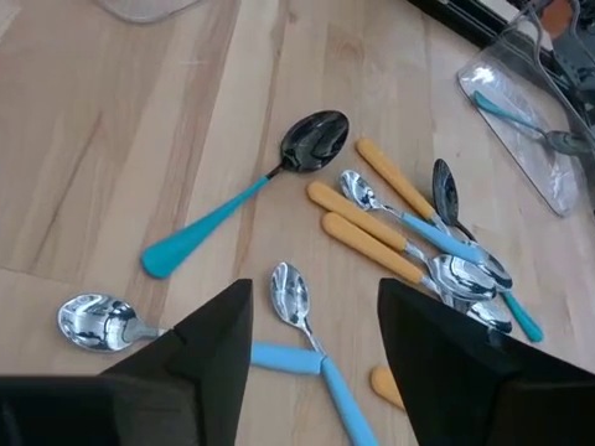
<question>depth of the spot at pixel (520, 255)
Report lengths in meters. Leave out the unit.</question>
<answer>0.438</answer>
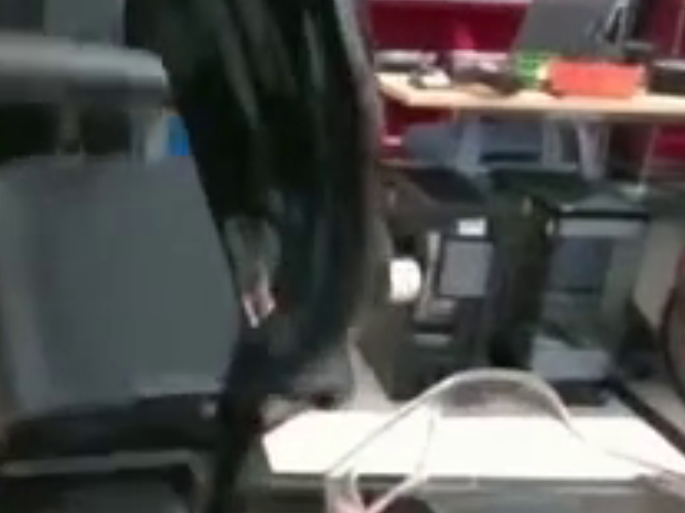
<question>depth of the spot at pixel (455, 127)
Report lengths in meters. Leave out the unit.</question>
<answer>3.335</answer>
